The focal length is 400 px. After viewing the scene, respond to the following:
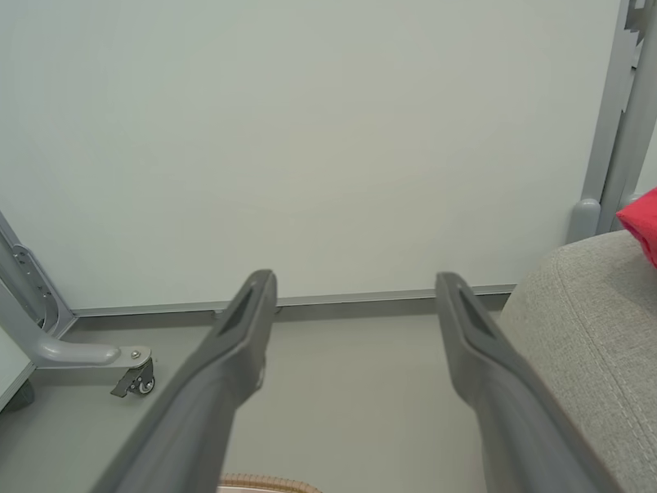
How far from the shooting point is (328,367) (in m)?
0.693

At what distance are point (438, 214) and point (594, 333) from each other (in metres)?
0.371

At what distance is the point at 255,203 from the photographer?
0.645m

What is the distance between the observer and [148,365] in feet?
2.282

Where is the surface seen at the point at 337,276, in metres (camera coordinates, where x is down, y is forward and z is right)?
(0.054, 0.709, 0.018)

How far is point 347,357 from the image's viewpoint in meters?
0.705

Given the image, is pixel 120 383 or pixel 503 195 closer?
pixel 503 195

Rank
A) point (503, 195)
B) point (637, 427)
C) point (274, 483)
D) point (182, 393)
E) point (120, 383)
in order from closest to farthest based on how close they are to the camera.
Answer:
point (182, 393) < point (637, 427) < point (274, 483) < point (503, 195) < point (120, 383)

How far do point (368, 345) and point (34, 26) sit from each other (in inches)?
26.97

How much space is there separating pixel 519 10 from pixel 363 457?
2.007 feet

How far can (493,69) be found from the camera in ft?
1.663

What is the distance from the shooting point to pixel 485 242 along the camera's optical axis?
2.112 feet

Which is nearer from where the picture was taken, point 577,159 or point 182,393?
point 182,393

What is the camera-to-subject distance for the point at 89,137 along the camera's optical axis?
1.990 ft

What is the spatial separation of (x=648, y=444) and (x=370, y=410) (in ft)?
1.458

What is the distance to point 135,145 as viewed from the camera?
60.8 cm

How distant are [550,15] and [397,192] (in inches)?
11.49

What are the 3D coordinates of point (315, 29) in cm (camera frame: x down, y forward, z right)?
(-27.1, 50.0, -1.5)

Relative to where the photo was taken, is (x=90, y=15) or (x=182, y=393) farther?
(x=90, y=15)

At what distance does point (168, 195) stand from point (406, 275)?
1.370 feet

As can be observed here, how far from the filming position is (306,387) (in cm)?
66.5

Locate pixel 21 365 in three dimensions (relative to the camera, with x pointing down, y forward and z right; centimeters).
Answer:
(20.1, 67.5, -51.8)

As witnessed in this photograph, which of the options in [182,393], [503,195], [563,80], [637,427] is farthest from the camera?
[503,195]
